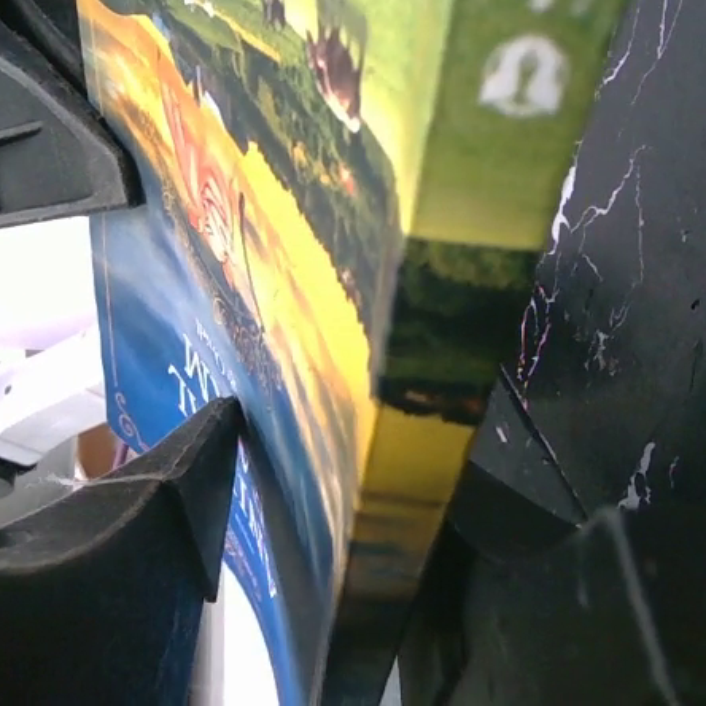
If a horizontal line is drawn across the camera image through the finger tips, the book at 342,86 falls above it.
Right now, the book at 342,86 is 95 millimetres from the gripper tips.
